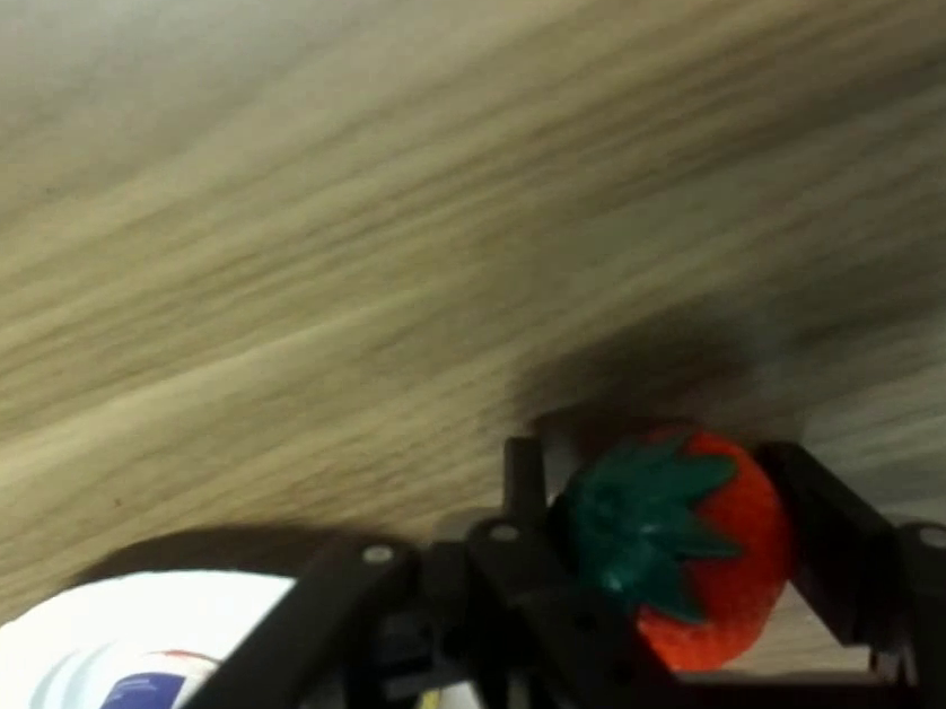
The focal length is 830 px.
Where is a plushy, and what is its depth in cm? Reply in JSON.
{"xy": [703, 540], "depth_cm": 13.3}
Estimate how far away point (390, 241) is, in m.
0.151
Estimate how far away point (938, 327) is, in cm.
14.7
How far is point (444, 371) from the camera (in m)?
0.168
